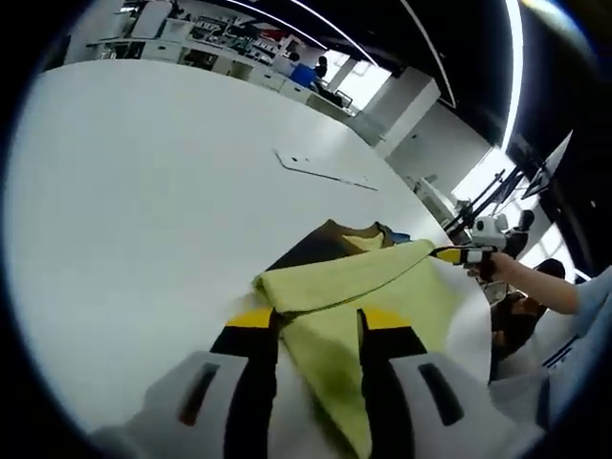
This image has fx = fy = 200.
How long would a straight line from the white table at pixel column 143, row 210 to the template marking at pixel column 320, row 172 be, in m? roughly 0.281 m
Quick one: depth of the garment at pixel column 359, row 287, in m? roughly 0.187 m
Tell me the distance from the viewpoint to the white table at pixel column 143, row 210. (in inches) roughly 4.6 in
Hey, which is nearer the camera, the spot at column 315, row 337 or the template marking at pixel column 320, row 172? the spot at column 315, row 337
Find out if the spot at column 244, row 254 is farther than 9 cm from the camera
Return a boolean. true
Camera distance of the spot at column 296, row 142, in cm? roughly 38.7 cm
